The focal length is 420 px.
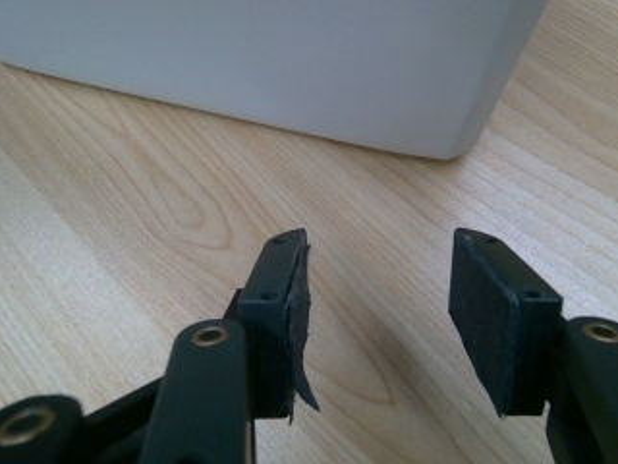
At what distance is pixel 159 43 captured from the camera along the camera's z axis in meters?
0.136

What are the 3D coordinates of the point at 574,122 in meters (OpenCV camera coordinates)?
(0.100, -0.041, 0.149)

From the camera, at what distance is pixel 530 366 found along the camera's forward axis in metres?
0.070

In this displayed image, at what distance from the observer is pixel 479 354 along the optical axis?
84 mm

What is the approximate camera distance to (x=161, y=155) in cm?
16.7

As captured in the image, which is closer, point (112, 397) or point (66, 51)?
point (112, 397)

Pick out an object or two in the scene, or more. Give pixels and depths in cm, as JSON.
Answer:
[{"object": "box wall", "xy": [275, 58], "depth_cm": 12.3}]

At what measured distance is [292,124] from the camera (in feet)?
0.500

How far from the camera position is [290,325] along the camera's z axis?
2.90 inches

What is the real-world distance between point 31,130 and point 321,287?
13.6cm

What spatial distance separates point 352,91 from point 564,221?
85 mm

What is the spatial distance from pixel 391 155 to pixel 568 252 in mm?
70

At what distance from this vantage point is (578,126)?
148mm

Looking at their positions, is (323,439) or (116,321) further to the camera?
(116,321)

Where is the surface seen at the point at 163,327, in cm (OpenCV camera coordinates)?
(-4.8, 3.2, 14.4)

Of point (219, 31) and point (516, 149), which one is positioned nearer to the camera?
point (219, 31)

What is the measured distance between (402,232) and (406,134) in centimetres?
3.3

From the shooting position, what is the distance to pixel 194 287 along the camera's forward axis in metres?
0.147
